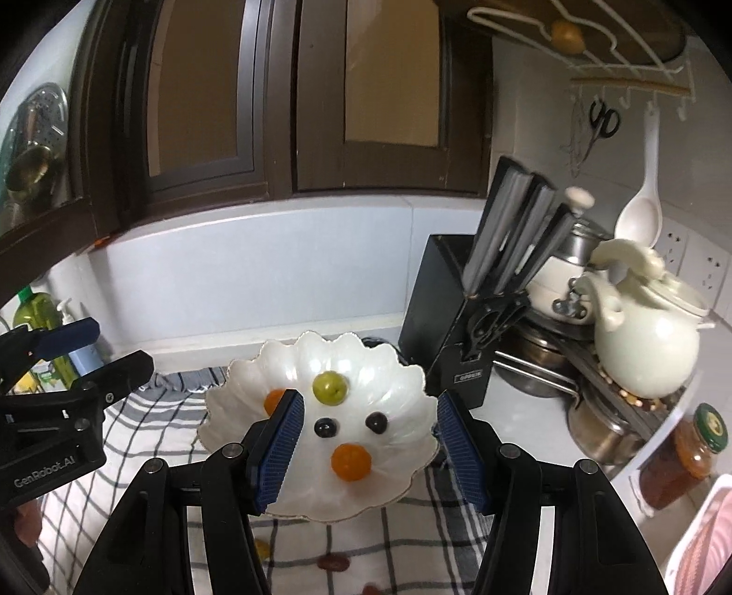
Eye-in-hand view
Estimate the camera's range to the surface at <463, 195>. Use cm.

50.3 cm

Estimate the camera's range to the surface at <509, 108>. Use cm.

38.6 cm

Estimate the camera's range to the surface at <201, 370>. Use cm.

43.1 cm

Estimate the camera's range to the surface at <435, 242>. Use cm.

32.4 cm

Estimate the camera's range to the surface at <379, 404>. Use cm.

37.6 cm

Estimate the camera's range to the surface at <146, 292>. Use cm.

37.6 cm

